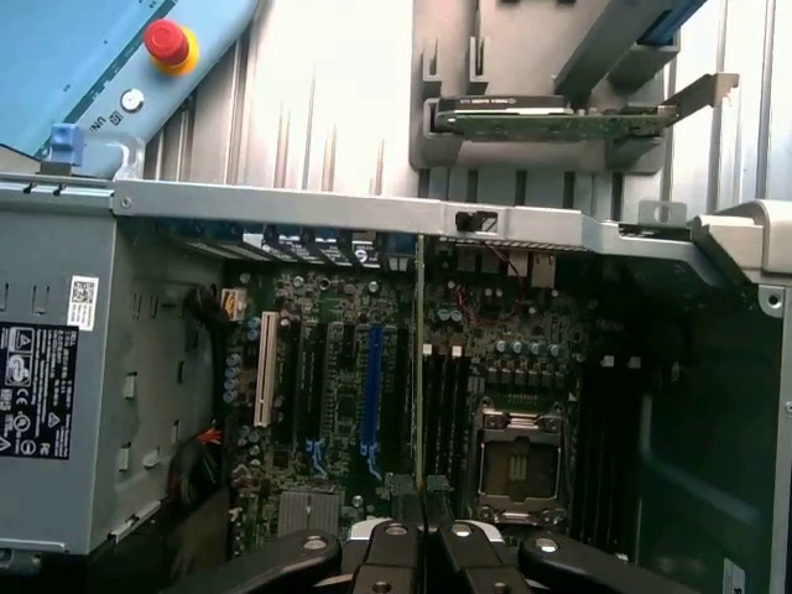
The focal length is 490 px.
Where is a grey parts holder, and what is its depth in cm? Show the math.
Pixel: (576, 52)
Opposite edges: (412, 86), (731, 86)
Size in pixels = 731 − 412 = 319 px
Physical size ≈ 22.2 cm
Depth = focal length × physical size ÷ size in pixels = 490 × 22.2 ÷ 319 = 34.1 cm
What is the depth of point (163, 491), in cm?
30.4
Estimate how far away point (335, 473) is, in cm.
37.5
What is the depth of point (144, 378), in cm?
27.2
